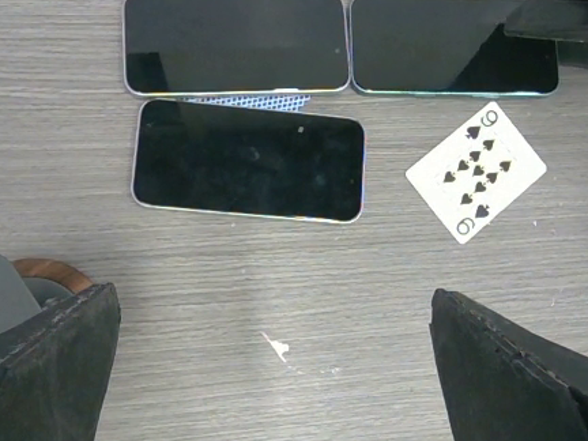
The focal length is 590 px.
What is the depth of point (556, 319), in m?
0.401
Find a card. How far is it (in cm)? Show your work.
Location: (481, 166)
Endpoints: (448, 136), (505, 207)
Apparent size = sqrt((505 - 448)^2 + (207 - 136)^2) = 91 px
Real size ≈ 6.3 cm
Distance from the camera = focal length * real size / apparent size = 590 * 6.3 / 91 = 40.8 cm
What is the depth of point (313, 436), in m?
0.368
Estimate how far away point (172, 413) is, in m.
0.357
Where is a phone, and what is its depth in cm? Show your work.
Location: (229, 159)
Endpoints: (136, 151), (362, 173)
Apparent size = sqrt((362 - 136)^2 + (173 - 151)^2) = 227 px
Real size ≈ 14.5 cm
Distance from the camera = focal length * real size / apparent size = 590 * 14.5 / 227 = 37.7 cm
